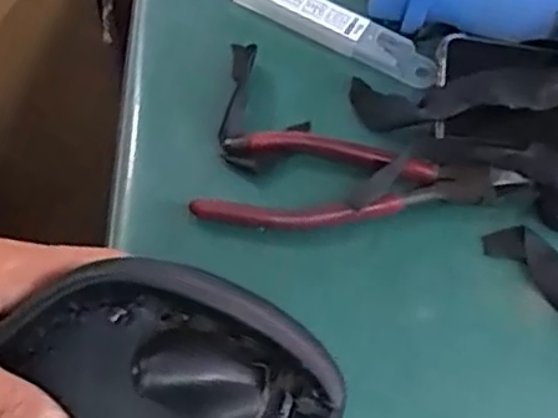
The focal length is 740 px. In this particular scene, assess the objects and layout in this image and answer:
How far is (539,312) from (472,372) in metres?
0.048

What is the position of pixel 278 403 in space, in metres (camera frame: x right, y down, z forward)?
(0.000, 0.063, 0.250)

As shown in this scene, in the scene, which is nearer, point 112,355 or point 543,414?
point 112,355

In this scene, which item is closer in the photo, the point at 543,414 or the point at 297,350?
the point at 297,350

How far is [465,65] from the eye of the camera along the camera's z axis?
41.0 cm

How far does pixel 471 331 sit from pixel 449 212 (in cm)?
6.4

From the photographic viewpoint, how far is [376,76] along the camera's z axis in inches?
16.76

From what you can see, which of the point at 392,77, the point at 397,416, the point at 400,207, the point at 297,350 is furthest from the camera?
the point at 392,77

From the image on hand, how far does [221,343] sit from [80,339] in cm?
4.7

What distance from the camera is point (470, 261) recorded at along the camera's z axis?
375 millimetres

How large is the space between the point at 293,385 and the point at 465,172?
0.609ft

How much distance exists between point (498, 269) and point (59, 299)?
221 millimetres

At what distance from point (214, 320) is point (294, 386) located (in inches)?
1.34

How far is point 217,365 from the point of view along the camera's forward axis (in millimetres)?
242

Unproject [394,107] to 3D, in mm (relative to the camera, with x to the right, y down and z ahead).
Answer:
(63, -56, 404)

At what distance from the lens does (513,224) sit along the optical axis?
388 mm

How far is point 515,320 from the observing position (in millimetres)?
359

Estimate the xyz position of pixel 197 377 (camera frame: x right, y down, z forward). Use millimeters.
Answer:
(-26, 53, 239)

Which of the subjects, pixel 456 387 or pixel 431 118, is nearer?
pixel 456 387

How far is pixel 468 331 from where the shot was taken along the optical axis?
0.355 m

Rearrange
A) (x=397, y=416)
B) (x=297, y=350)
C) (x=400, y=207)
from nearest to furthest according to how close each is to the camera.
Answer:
(x=297, y=350) → (x=397, y=416) → (x=400, y=207)

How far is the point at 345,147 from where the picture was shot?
38.9 cm

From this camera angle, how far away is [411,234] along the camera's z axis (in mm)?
378
